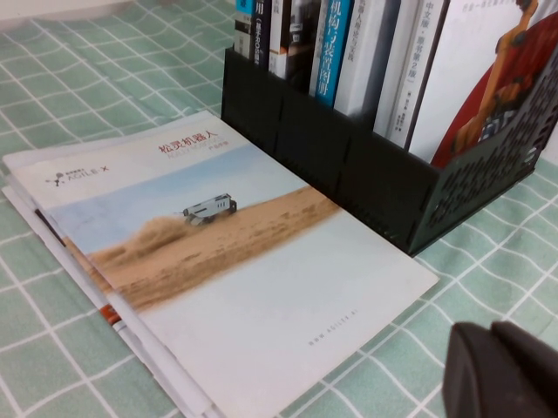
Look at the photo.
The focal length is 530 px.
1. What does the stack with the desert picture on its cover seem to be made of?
paper
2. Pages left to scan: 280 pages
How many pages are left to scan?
280 pages
3. I'd like the distance from the camera to the book holder at (349, 166). No need to be exact.
479 mm
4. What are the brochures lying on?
a checked tablecloth
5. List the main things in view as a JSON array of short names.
["brochures", "books", "black book holder", "checked tablecloth", "dark gripper fingers"]
